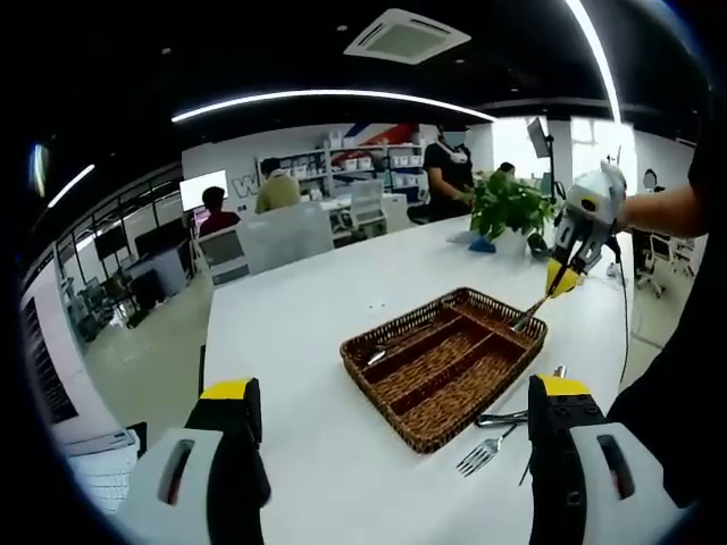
Question: At what distance from the camera does pixel (499,349) appear?
(1) 42 cm
(2) 13 cm
(3) 74 cm
(4) 23 cm
Answer: 1

Question: Estimate how far from the lens the potted plant located at (511,204) is.
(1) 114 cm
(2) 72 cm
(3) 45 cm
Answer: 2

Question: Is the brown wicker cutlery basket located at (381,403) less than 20 cm out from the lens?
(1) Yes
(2) No
Answer: 2

Question: Camera-to-pixel (285,334) range?
(1) 236 cm
(2) 111 cm
(3) 53 cm
Answer: 3

